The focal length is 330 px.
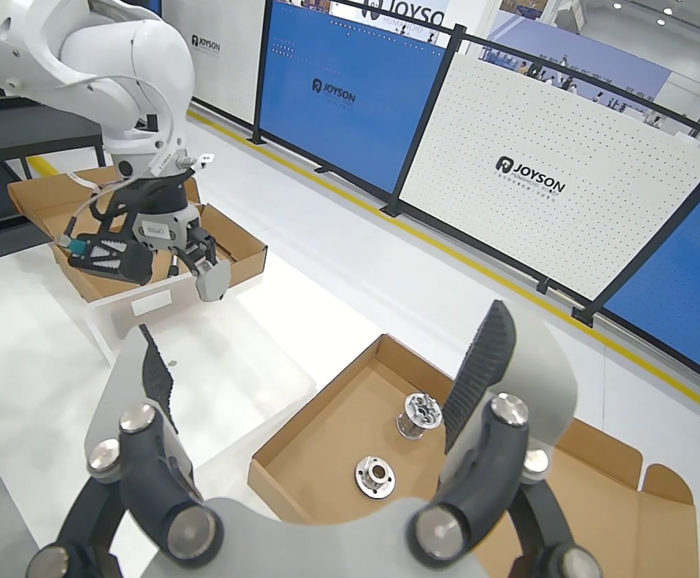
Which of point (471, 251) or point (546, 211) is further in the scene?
point (471, 251)

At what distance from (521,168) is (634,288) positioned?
2.762 feet

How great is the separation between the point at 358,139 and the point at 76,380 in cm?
215.5

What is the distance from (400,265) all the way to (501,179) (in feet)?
2.375

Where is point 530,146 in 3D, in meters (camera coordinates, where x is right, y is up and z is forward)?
(0.915, 0.711, 1.718)

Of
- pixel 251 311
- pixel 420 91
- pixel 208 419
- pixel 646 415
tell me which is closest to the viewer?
pixel 208 419

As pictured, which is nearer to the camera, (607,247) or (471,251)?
(607,247)

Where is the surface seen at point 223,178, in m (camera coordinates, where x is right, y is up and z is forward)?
(-0.868, 0.725, 2.219)

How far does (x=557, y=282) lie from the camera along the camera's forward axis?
6.279 feet

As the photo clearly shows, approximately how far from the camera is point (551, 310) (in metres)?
1.914

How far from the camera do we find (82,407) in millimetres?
415

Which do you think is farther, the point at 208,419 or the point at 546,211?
the point at 546,211

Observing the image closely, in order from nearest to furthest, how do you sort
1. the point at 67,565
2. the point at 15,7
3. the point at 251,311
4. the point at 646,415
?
the point at 67,565, the point at 15,7, the point at 251,311, the point at 646,415

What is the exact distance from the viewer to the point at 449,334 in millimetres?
1566

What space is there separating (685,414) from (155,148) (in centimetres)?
231.6

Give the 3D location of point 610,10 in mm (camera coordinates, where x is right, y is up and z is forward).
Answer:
(3377, 3592, 4055)

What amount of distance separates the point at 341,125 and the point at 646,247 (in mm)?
1868

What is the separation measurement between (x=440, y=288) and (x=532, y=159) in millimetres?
816

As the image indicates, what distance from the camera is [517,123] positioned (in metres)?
1.706

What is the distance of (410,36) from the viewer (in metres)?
1.850

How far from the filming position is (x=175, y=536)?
54 millimetres

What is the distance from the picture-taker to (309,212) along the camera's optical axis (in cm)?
211.5

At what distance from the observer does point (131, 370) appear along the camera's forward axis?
91 mm
